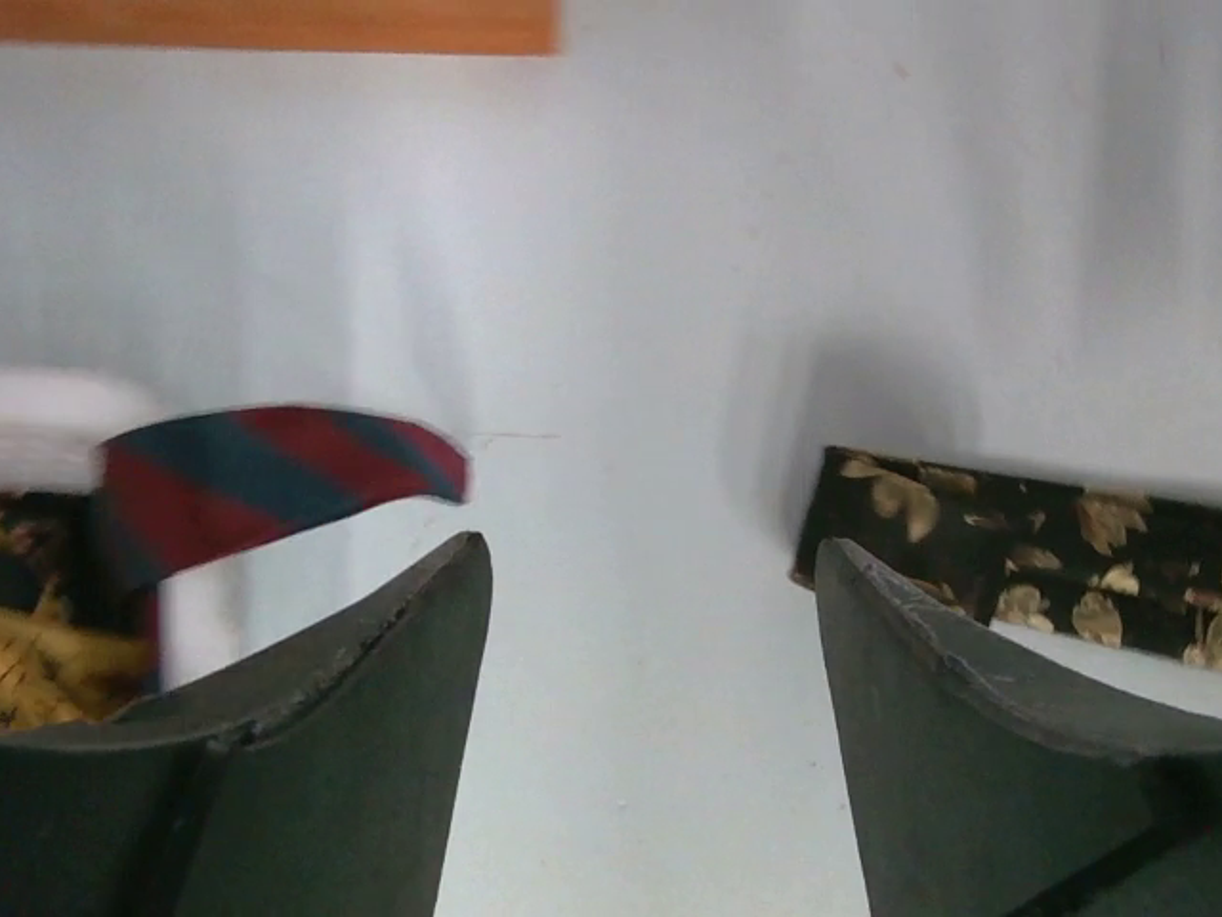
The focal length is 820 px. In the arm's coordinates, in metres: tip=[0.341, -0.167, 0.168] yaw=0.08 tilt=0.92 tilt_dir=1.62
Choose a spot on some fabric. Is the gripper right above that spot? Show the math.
Fabric: pixel (1184, 581)
Where the gripper would land: (632, 524)
Offset right in the image ≈ 0.204 m
Offset up in the image ≈ -0.020 m
Image right, in the arm's axes = (cos(yaw), sin(yaw)) = (cos(0.08), sin(0.08)) = (0.997, 0.080)
Image up, in the arm's axes = (-sin(yaw), cos(yaw)) = (-0.080, 0.997)
Move = offset right · image right + offset up · image up = 0.204 · (0.997, 0.080) + (-0.020) · (-0.080, 0.997) = (0.205, -0.004) m
Goal = tip + move = (0.341, -0.167) + (0.205, -0.004) = (0.546, -0.171) m
Distance to move = √(0.205² + (-0.004)²) = 0.205 m
Lined up (within 0.02 m)? 0.205 ≥ 0.02, so no
